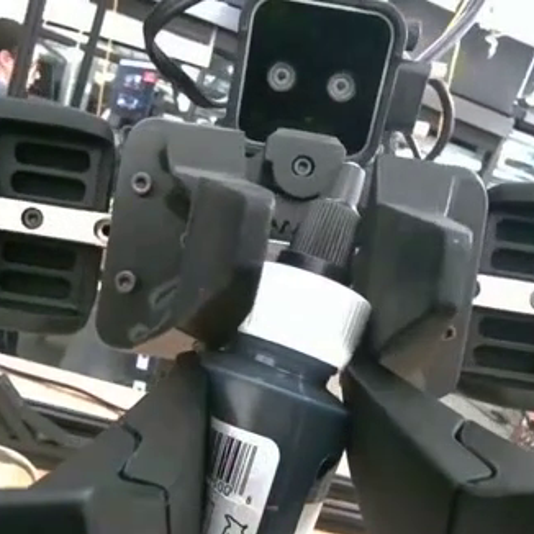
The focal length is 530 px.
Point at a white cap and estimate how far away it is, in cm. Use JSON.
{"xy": [308, 316], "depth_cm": 9.1}
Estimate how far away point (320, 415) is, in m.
0.088
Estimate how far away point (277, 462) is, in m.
0.087
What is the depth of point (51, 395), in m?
0.546
